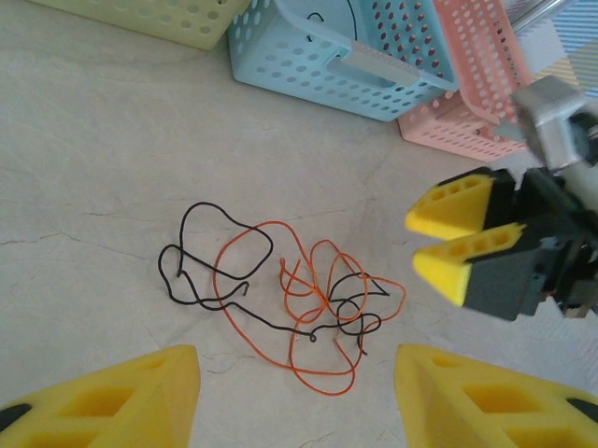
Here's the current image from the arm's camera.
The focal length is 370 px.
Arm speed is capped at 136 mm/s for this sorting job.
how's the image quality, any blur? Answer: Slightly soft, with blur on the gripper at right
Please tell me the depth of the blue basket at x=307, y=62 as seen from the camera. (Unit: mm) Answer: 286
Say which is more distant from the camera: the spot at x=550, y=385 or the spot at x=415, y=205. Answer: spot at x=415, y=205
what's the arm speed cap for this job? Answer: The arm speed is capped at 136 mm/s.
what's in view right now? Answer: Tangled black and orange cords, three plastic baskets, yellow gripper fingers and another gripper with yellow tips, on a pale surface.
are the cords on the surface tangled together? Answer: Yes, they're tangled
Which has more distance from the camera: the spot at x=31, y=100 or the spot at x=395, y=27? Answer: spot at x=395, y=27
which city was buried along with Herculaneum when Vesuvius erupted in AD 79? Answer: Pompeii was buried in that eruption.
